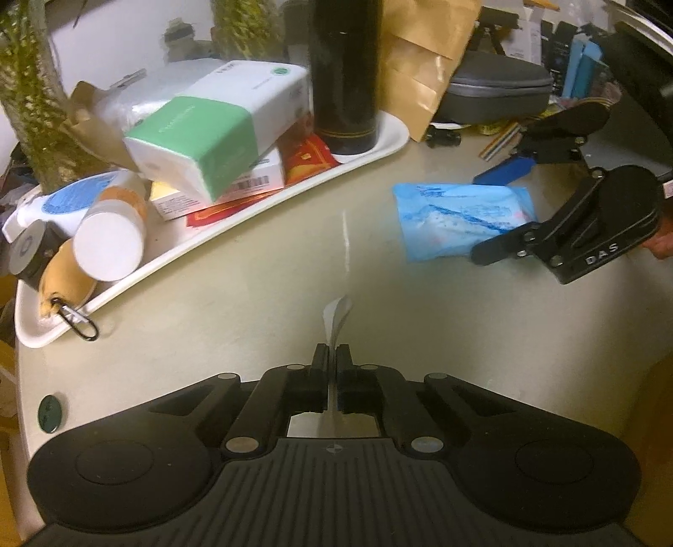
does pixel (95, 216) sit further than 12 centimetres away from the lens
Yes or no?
Yes.
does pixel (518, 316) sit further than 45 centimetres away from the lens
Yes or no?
No.
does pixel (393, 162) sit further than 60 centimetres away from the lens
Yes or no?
No.
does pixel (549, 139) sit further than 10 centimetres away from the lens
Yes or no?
Yes.
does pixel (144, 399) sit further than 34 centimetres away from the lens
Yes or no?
No.
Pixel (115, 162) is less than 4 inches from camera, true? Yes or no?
No.
